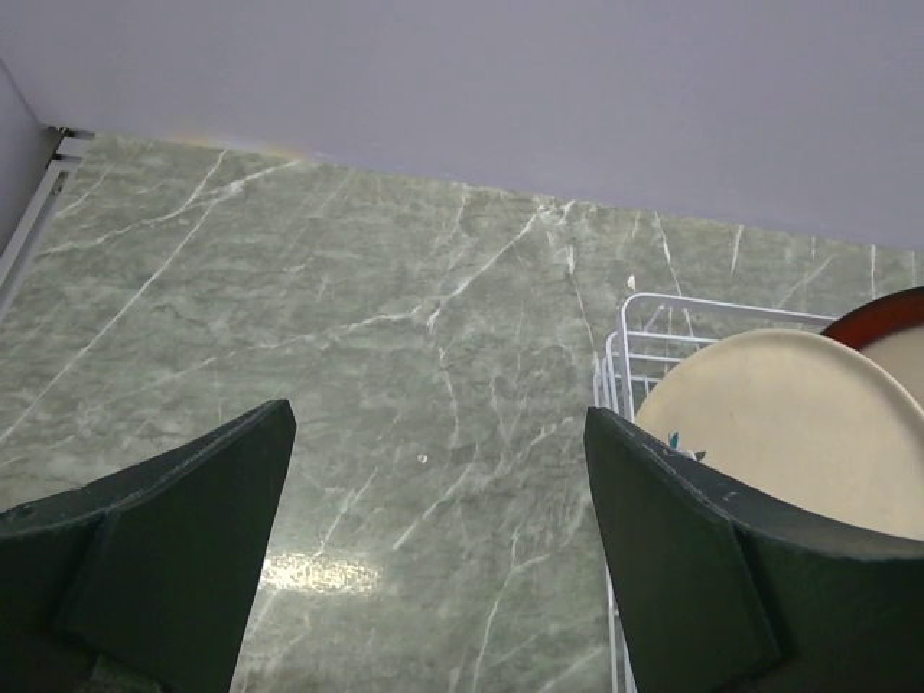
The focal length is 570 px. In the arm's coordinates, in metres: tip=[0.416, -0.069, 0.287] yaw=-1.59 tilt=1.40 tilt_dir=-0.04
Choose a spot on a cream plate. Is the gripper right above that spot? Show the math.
Cream plate: at (790, 412)
Where the gripper would land: (386, 568)
Offset right in the image ≈ 0.224 m
Offset up in the image ≈ 0.076 m
Image right, in the arm's axes = (cos(yaw), sin(yaw)) = (cos(-1.59), sin(-1.59)) = (-0.019, -1.000)
Image up, in the arm's axes = (-sin(yaw), cos(yaw)) = (1.000, -0.019)
Move = offset right * image right + offset up * image up = 0.224 * (-0.019, -1.000) + 0.076 * (1.000, -0.019) = (0.072, -0.225) m
Target = tip + move = (0.416, -0.069) + (0.072, -0.225) = (0.488, -0.294) m
Length of the move = sqrt(0.072^2 + (-0.225)^2) = 0.236 m
Lined up (within 0.02 m)? 0.236 >= 0.02, so no
